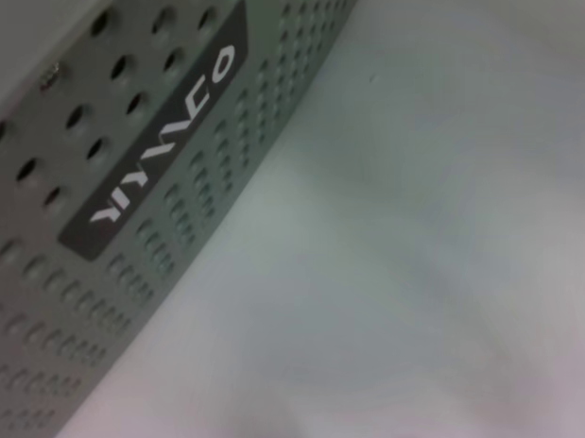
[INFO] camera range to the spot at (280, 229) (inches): 8.6
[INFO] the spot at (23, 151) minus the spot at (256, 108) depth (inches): -3.4
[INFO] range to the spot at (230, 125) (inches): 5.8
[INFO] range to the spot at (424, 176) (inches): 9.1
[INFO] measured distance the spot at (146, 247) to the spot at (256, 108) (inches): 2.0
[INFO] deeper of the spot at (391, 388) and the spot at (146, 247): spot at (391, 388)
